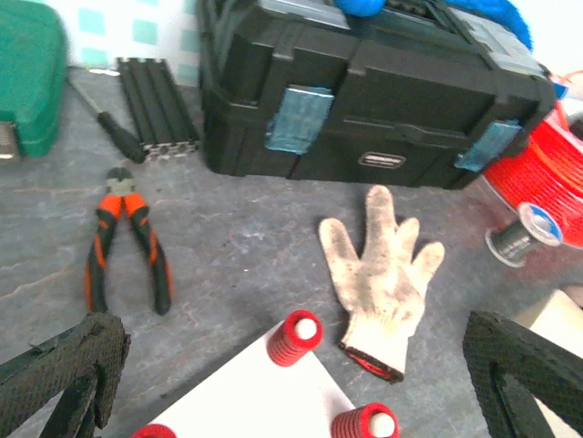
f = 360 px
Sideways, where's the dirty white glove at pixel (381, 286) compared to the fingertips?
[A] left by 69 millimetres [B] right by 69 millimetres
B
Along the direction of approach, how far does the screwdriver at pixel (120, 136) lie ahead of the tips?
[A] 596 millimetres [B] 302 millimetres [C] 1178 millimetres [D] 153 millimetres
B
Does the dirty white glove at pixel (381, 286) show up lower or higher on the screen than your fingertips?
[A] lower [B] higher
B
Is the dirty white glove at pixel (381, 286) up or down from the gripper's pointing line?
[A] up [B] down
B
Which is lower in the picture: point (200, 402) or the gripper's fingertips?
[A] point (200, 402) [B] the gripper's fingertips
A
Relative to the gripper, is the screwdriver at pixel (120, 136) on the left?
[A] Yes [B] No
A
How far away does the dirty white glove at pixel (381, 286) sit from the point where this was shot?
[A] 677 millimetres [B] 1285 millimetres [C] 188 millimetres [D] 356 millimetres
D
